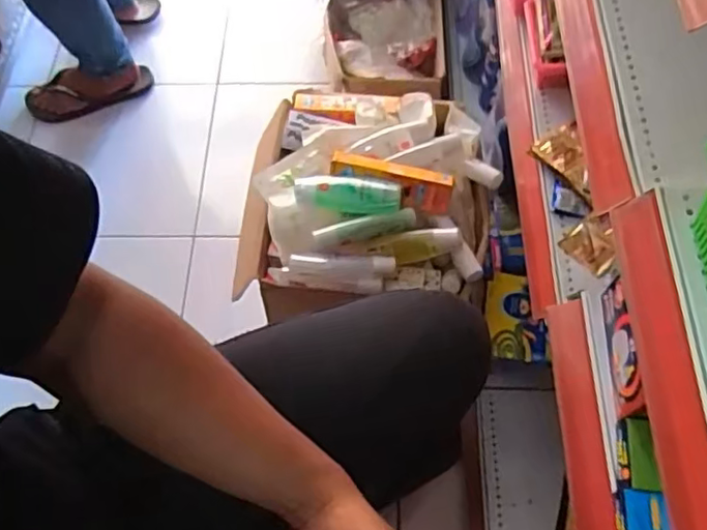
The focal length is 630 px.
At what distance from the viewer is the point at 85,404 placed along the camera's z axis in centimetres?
44.9

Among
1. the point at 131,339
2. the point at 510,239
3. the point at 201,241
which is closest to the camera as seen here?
the point at 131,339

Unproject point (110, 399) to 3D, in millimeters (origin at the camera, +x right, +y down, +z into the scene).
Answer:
(-171, 94, 441)

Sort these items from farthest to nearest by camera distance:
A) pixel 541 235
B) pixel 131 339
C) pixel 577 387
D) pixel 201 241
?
pixel 201 241, pixel 541 235, pixel 577 387, pixel 131 339

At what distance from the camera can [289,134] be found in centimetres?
91.3

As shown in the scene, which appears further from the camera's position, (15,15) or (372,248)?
(15,15)

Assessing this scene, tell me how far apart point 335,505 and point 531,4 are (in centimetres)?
74.4

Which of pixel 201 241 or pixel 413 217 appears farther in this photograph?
pixel 201 241

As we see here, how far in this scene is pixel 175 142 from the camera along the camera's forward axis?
1579mm

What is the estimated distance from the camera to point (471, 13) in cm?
123.1

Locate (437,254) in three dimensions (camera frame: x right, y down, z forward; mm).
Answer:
(109, -14, 818)

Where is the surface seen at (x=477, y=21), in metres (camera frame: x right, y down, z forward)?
(0.239, -0.469, 1.214)

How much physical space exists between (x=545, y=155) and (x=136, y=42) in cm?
110.7

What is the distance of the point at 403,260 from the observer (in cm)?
84.2

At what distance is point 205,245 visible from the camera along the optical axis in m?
1.27

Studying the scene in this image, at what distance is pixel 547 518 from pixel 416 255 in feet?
1.39

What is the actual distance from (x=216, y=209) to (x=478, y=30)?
86.6 centimetres

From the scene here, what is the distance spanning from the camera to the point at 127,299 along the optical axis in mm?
441

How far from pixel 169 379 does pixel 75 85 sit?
1101mm

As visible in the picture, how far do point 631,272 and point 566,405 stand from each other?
20.1 cm

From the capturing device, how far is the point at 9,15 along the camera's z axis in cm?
132.7

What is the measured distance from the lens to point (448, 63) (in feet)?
4.16
